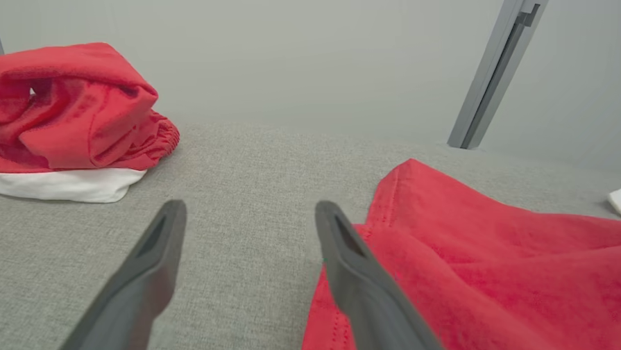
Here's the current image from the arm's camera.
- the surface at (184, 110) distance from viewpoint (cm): 71.8
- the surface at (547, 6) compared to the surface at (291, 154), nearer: surface at (291, 154)
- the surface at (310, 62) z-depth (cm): 65.4
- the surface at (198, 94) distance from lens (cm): 69.8
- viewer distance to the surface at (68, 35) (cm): 64.4
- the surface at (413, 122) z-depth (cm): 70.6
